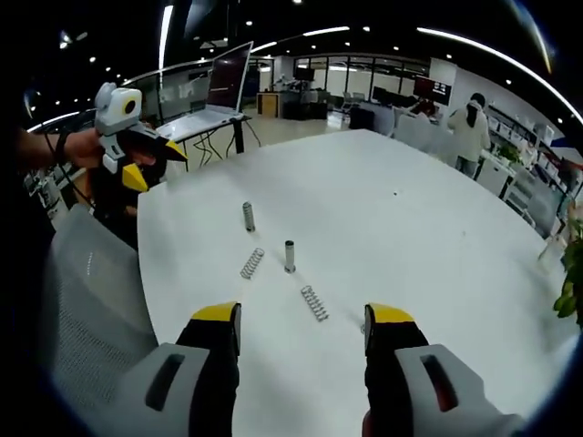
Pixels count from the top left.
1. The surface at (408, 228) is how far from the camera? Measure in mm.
361 millimetres
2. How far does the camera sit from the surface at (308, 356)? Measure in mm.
187 millimetres
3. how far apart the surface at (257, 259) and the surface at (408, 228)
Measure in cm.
30.7 centimetres
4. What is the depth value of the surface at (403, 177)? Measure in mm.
544 millimetres
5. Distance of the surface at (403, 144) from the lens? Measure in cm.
88.8 centimetres
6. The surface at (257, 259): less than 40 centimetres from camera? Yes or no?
Yes
